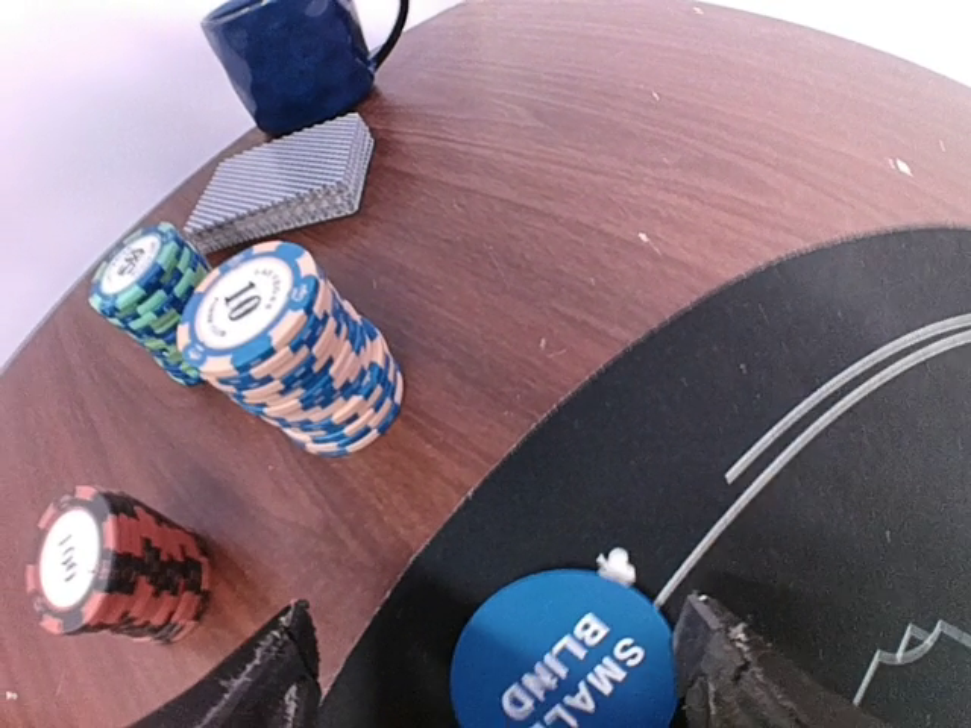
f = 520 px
the blue disc seen at (568, 648) depth - 0.100 meters
the blue mug lateral position vs fingertips - 0.109 meters to the left
horizontal and vertical gripper correction for the blue disc seen at (568, 648) - 0.015 meters to the right, 0.011 meters down
TCP vertical move in camera frame for the blue mug - Up
